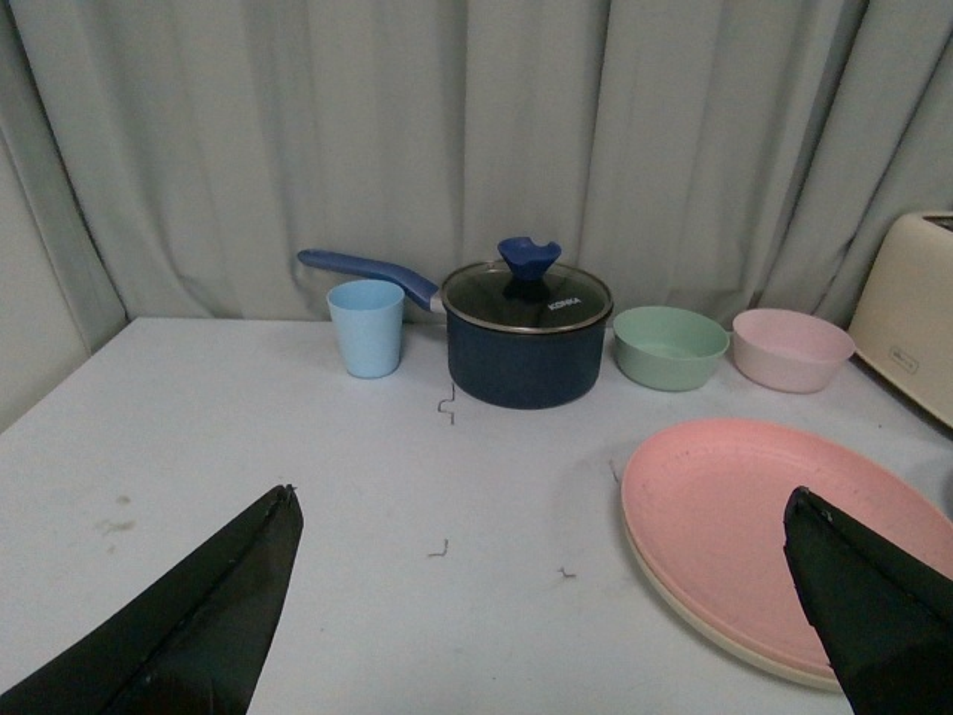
1. how much left or right till im lined up with the pink plate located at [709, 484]
Options: 6.9 inches to the right | 6.9 inches to the left
6.9 inches to the right
2. How far must I push the gripper forward so the fingertips line up with the pink plate?
Options: 5.6 inches | 11.1 inches | 7.9 inches
11.1 inches
